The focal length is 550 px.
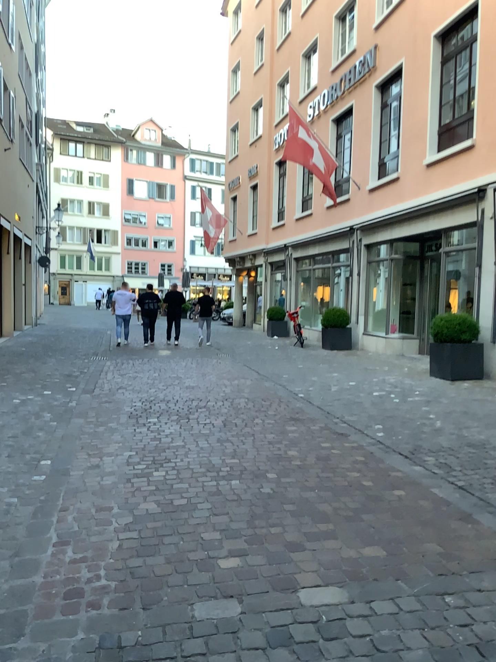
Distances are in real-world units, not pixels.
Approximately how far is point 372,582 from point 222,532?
0.86m

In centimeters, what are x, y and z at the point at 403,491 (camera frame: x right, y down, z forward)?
(105, 113, 372)

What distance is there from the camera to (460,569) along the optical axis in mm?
2629

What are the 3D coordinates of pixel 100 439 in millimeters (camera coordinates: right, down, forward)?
(-1310, 1037, 4930)

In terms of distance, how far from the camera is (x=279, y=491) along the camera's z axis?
364cm

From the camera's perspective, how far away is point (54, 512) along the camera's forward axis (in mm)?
3318

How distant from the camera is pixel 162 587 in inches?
96.3

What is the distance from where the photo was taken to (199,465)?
4.22m

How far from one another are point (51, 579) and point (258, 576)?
95 cm

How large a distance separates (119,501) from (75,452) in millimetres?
1253

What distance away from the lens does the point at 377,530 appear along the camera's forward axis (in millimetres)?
3053

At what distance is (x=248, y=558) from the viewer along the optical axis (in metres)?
2.69

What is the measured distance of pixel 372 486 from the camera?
3.81 m

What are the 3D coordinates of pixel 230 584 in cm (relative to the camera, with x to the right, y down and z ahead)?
(-8, 116, 246)

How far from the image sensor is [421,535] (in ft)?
9.86
